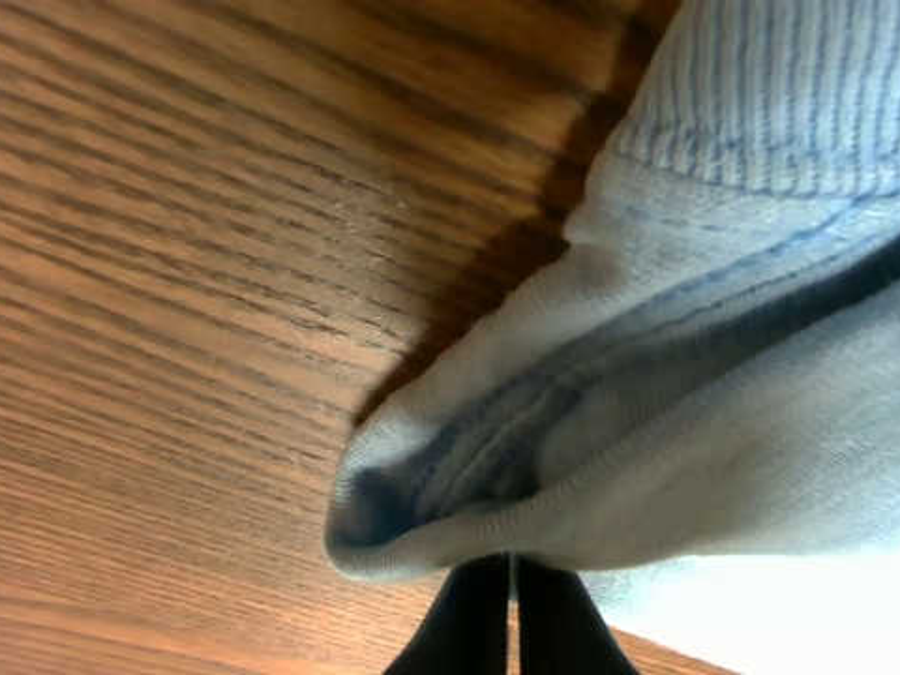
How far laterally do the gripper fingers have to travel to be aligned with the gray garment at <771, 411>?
Right by 3 cm.
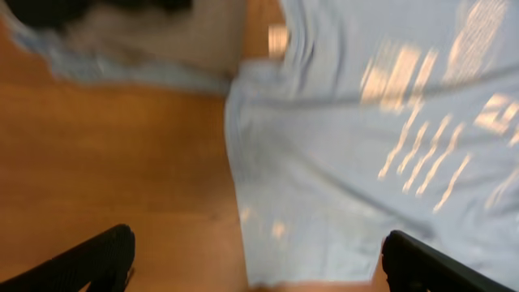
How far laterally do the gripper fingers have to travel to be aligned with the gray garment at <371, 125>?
Right by 15 cm.
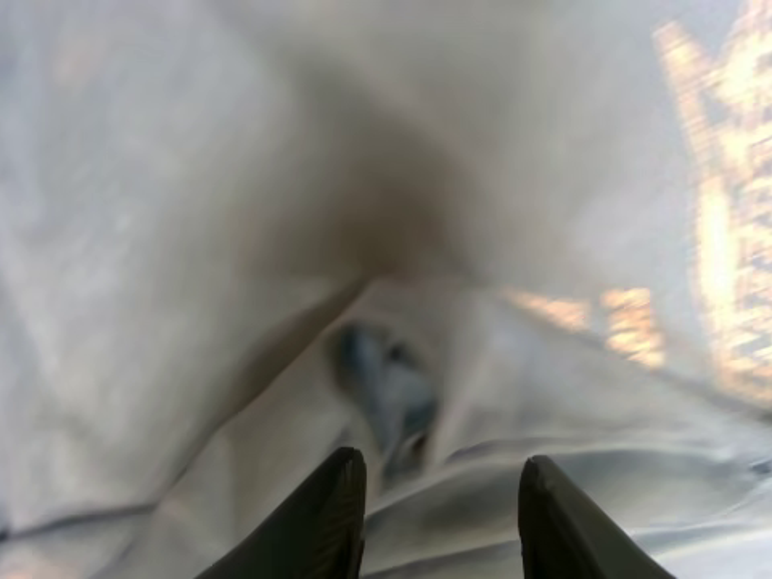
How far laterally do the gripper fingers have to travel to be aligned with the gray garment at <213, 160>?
Left by 6 cm.
